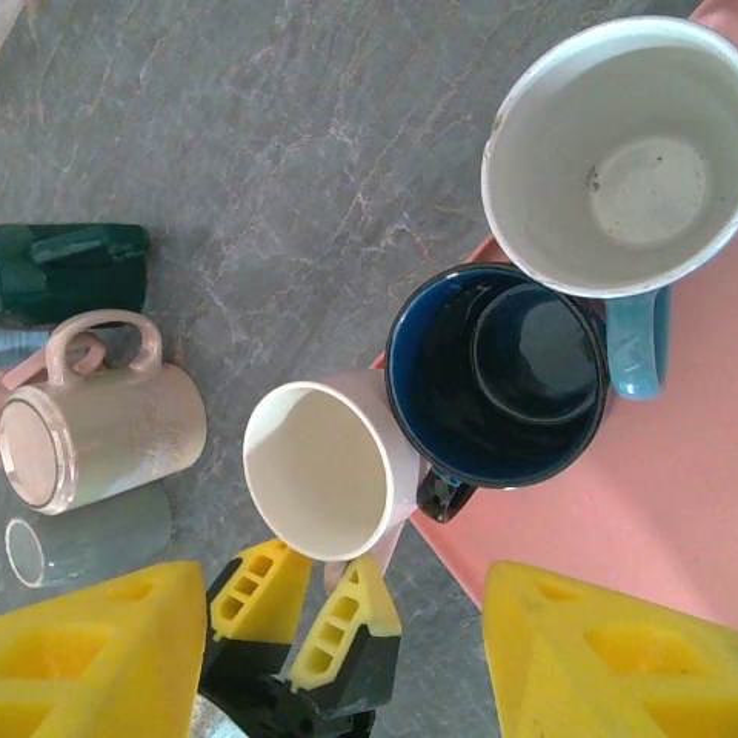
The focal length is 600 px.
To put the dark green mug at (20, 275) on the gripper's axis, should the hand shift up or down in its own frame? down
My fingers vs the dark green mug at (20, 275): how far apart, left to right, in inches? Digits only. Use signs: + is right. -8.4
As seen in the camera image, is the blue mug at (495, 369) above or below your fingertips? above
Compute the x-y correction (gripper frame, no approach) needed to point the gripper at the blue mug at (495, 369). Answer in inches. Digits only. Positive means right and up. [3.0, -2.4]
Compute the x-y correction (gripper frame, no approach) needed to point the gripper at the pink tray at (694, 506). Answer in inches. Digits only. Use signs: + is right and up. [6.4, -4.2]
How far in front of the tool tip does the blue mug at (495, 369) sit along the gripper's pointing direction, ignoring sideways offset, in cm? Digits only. 20.0
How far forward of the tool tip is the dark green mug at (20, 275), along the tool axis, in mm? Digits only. 312
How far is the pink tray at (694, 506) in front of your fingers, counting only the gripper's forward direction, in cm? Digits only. 15.0
